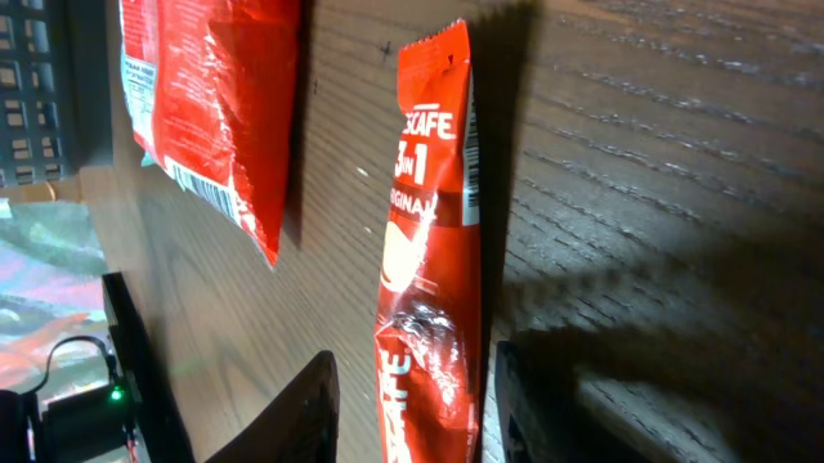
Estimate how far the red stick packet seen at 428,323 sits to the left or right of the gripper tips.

right: 0.5 centimeters

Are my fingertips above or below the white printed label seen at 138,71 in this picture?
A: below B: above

A: below

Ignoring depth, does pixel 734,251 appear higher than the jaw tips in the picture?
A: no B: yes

B: yes

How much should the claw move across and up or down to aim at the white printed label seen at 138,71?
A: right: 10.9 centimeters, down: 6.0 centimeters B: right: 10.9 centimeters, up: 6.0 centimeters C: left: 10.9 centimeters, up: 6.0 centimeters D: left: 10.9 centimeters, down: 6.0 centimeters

C: left: 10.9 centimeters, up: 6.0 centimeters

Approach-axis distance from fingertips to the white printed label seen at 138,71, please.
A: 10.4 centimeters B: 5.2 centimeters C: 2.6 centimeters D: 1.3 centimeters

A: 10.4 centimeters

